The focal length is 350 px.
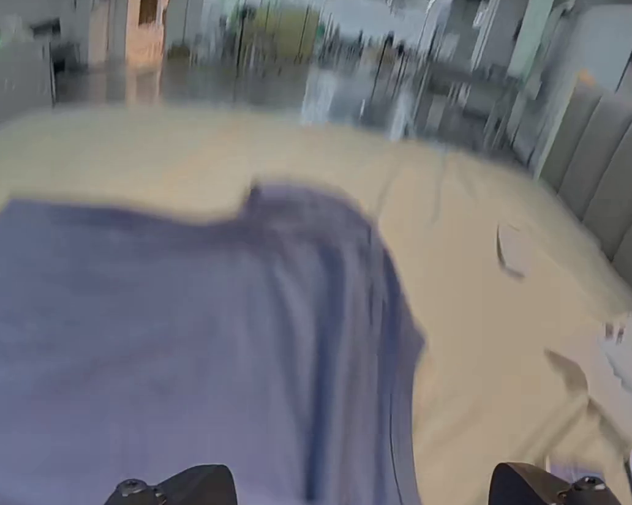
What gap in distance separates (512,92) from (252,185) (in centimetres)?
319.3

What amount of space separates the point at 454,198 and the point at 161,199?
536mm

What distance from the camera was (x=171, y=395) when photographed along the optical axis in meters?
0.263

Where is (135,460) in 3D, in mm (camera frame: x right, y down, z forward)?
(-145, 148, 211)

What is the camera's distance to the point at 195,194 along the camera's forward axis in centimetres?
54.4

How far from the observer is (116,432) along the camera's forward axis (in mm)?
227

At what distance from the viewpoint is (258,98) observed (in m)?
3.636

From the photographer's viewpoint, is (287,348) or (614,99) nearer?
(287,348)

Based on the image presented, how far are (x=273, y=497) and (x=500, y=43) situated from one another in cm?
626.4

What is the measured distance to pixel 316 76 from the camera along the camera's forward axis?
5229mm

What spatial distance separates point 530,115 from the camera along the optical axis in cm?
328.2

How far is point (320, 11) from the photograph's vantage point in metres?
5.705

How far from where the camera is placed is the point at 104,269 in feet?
1.251

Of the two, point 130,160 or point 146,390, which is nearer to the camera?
point 146,390

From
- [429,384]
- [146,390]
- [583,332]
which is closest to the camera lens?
[146,390]

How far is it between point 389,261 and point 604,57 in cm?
299.2

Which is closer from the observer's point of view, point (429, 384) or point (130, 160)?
point (429, 384)

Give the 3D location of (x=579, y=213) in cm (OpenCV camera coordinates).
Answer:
(64.3, -12.6, 70.1)

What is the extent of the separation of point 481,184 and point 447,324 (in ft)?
1.733

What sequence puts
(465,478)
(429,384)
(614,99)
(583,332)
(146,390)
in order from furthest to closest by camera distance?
(614,99) → (583,332) → (429,384) → (146,390) → (465,478)

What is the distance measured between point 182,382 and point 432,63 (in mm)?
3074

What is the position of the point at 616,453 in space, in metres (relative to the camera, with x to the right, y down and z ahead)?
(0.315, 0.200, 0.225)

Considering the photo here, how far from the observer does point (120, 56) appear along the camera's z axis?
598.1 centimetres
